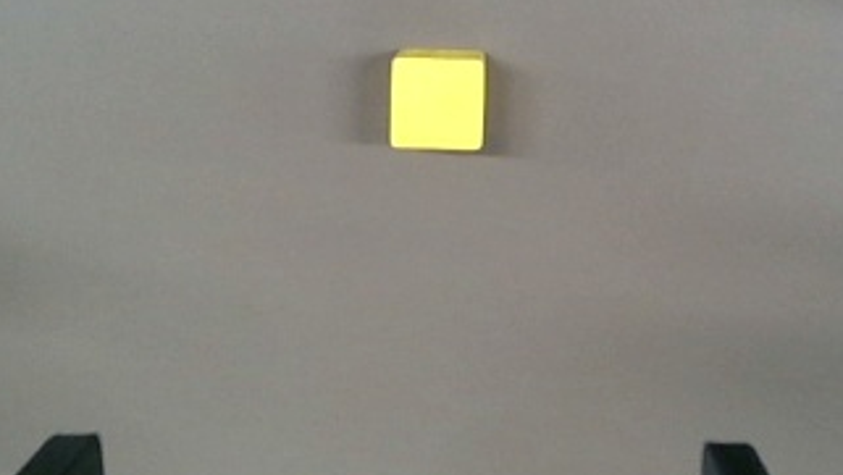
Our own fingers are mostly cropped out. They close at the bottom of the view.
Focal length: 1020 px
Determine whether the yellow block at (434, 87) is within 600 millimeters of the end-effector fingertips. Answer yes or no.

Yes

